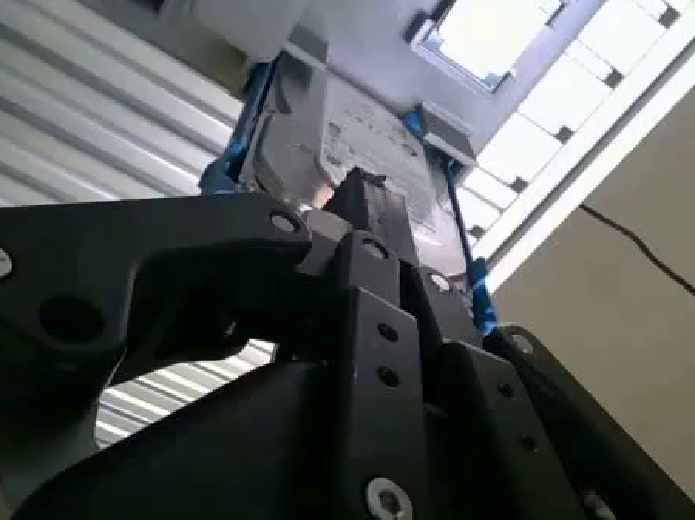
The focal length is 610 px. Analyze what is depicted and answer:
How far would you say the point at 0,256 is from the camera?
0.074 m

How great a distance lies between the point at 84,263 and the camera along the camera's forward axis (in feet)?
0.263

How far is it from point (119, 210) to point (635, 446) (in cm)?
9.2

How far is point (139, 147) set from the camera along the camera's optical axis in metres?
0.353

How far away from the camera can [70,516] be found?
0.057 metres

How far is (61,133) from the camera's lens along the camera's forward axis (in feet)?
1.142

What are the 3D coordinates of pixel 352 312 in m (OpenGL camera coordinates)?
(0.001, -0.008, -0.096)

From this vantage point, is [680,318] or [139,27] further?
[680,318]

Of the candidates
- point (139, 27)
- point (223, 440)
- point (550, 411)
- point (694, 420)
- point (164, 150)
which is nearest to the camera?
point (223, 440)

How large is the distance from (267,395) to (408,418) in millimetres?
19

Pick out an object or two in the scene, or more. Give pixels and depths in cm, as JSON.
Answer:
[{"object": "disk", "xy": [382, 151], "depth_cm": 28.1}]

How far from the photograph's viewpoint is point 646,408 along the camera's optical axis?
66.14 inches

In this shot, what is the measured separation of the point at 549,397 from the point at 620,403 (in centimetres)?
174.4

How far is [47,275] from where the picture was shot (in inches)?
2.96

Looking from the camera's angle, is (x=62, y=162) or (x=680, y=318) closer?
(x=62, y=162)

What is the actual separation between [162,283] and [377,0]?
25.0 cm

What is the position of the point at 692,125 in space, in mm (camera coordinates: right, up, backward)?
(678, 264, -1184)

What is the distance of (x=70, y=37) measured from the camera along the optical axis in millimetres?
317
